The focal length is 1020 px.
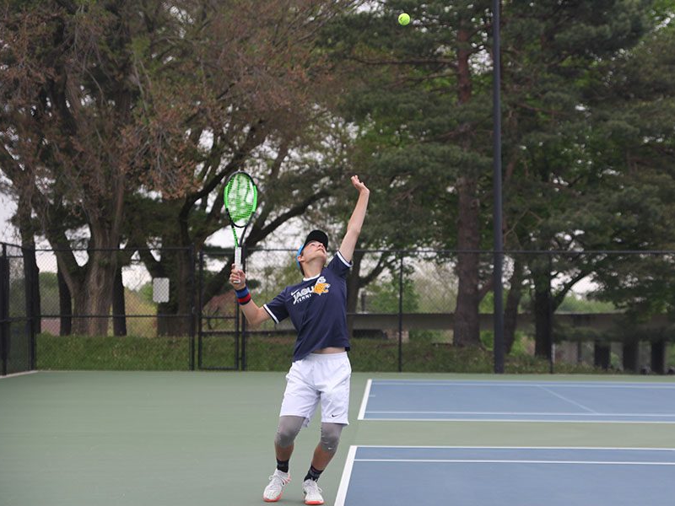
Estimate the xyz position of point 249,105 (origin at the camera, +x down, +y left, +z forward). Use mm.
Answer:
(-3640, 2180, 25216)

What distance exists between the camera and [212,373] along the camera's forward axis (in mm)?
20265

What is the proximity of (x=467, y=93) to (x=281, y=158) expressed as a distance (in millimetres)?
5979

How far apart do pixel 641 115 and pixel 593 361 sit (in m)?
6.28

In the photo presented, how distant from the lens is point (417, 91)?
26114mm

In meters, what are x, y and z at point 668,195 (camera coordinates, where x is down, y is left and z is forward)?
(-1.53, -8.79, 27.01)

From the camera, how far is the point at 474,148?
89.3ft

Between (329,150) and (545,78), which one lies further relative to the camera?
(329,150)

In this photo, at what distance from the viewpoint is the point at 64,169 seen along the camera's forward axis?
78.7 ft

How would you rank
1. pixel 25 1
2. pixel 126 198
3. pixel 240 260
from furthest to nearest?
pixel 126 198 > pixel 25 1 > pixel 240 260

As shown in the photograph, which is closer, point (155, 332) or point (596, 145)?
point (155, 332)

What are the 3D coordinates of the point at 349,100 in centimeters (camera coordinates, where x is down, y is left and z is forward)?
(-377, -30, 2526)

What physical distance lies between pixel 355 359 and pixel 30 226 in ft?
33.5

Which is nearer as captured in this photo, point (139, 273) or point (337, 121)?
point (139, 273)

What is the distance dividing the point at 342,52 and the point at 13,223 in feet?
31.7

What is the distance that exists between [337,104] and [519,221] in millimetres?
6289

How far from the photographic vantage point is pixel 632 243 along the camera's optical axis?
2819cm

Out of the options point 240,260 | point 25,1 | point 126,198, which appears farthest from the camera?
point 126,198

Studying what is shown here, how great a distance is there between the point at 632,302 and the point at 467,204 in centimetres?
500

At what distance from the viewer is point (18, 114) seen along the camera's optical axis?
24.0m

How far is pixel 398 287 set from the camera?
22.1 meters

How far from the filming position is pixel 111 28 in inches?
943

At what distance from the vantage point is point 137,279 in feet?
77.0
